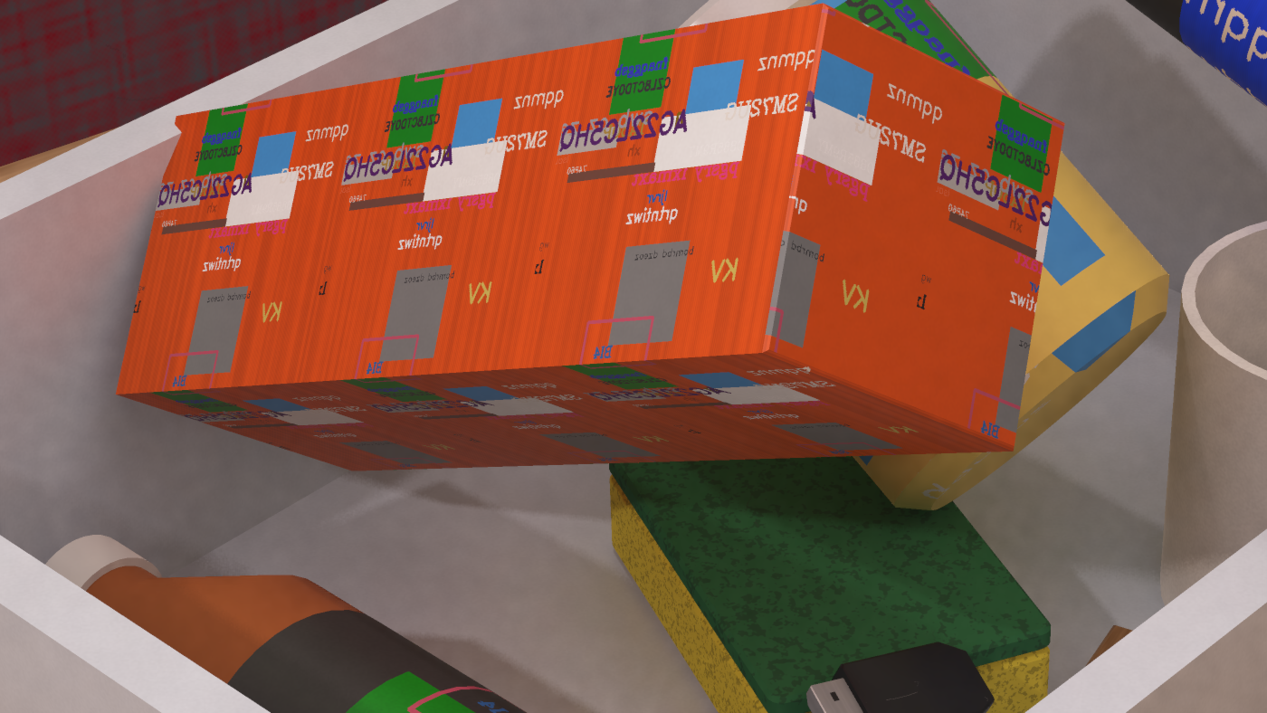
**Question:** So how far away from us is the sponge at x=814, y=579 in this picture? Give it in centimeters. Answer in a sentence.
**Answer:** I'd estimate 75.6 centimeters.

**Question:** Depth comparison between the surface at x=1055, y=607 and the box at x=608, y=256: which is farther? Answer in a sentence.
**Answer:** It would be the surface at x=1055, y=607.

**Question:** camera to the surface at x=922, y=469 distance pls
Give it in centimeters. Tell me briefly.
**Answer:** About 73.3 centimeters.

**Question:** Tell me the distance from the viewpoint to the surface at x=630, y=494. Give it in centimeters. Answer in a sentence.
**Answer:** I'd say 79.0 centimeters.

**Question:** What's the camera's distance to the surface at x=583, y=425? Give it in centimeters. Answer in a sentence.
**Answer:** That's 68.8 centimeters.

